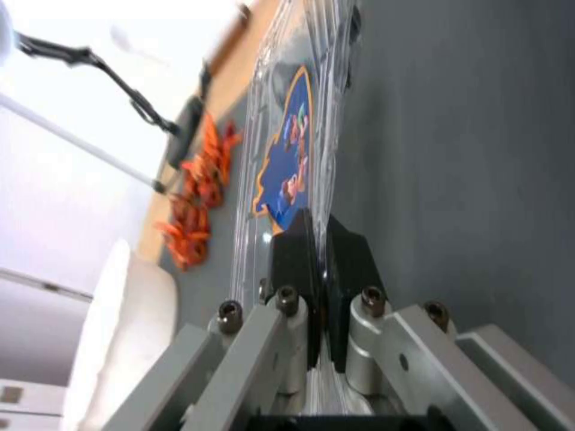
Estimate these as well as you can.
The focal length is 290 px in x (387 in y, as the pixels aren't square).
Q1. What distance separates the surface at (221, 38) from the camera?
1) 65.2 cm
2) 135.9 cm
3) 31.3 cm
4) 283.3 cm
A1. 1

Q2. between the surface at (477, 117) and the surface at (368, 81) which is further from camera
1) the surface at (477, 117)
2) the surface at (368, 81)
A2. 2

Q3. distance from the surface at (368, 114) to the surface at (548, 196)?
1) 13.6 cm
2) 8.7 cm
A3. 1

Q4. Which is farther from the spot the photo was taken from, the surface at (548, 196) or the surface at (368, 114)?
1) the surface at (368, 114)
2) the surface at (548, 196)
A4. 1

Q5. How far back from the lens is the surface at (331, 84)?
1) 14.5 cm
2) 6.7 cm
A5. 1

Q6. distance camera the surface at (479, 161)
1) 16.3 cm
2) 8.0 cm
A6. 1

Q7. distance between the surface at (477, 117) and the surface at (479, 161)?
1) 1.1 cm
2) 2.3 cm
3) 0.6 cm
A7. 2

